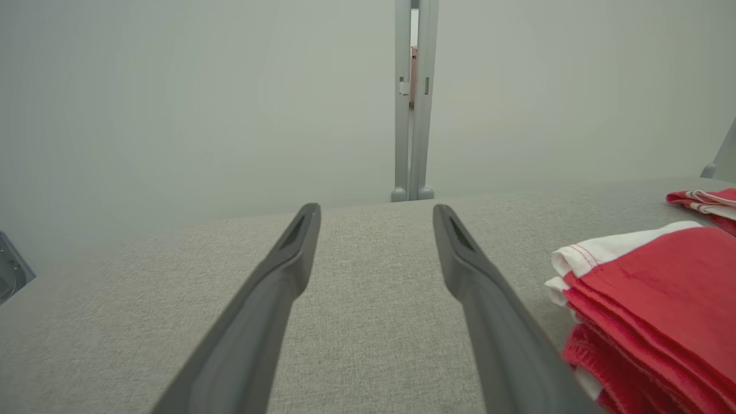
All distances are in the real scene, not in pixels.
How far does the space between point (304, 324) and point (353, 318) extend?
3.9 cm

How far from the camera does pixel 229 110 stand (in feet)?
1.914

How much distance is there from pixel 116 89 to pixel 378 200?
1.966ft

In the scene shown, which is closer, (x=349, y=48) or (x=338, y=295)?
(x=338, y=295)

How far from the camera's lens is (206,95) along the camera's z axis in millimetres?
564

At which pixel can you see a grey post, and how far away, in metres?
[421,123], 0.637 metres

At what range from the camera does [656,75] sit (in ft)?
2.110

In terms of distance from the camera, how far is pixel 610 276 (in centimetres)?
18.1

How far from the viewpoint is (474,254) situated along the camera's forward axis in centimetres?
8.4

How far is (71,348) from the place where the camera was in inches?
8.15

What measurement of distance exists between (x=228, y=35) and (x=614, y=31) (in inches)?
31.62

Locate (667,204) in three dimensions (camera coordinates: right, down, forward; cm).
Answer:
(40.4, 1.0, 36.0)

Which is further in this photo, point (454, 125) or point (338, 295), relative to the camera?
point (454, 125)

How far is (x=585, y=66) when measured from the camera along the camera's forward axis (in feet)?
2.011

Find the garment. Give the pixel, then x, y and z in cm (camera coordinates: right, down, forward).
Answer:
(650,288), at (17.9, 5.8, 17.0)

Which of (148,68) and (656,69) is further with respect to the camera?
(656,69)

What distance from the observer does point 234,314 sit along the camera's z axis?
0.061 m

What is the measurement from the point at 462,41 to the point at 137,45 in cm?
62.5

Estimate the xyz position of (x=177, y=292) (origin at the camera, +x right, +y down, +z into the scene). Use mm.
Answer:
(-174, 88, 253)
